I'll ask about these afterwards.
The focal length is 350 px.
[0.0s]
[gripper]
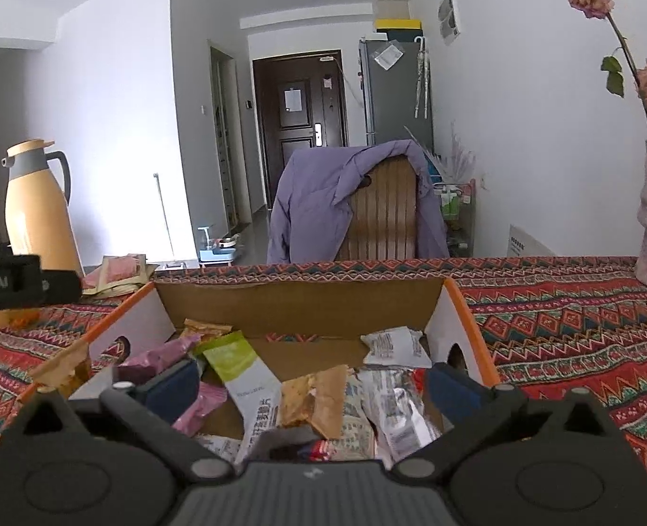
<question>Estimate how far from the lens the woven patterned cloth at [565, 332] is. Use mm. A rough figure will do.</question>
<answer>332</answer>
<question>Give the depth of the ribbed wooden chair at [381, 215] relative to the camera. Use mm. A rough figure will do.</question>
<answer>1097</answer>
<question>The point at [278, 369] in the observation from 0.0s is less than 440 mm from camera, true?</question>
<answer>Yes</answer>
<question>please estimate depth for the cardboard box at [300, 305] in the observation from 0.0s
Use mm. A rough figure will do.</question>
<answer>364</answer>
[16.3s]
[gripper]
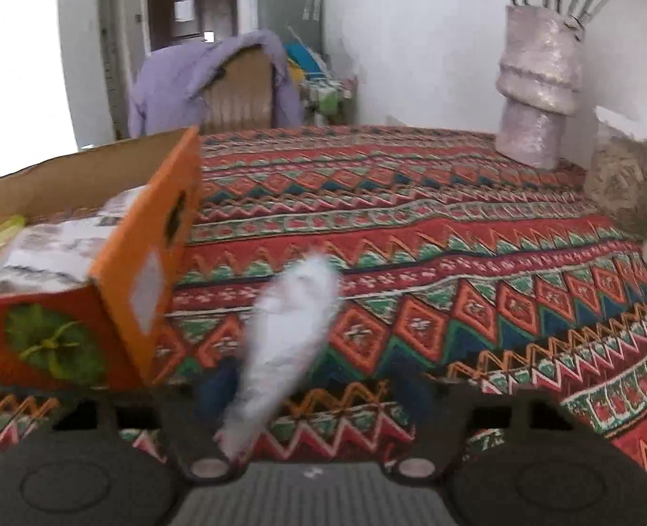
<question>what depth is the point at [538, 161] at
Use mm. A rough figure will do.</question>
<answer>429</answer>
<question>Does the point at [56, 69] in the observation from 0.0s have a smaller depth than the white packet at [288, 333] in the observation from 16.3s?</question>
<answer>No</answer>
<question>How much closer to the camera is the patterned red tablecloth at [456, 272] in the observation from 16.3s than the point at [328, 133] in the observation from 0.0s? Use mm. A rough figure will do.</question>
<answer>4245</answer>
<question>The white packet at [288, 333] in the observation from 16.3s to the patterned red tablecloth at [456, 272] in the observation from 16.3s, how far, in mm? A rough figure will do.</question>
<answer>151</answer>
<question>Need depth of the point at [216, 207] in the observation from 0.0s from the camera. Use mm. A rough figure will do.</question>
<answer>3261</answer>
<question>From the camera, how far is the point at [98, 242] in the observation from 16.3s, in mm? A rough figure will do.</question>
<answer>158</answer>
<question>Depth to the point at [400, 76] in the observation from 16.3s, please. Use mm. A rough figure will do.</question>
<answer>1186</answer>
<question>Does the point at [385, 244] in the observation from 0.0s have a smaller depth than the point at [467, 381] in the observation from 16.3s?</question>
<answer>No</answer>
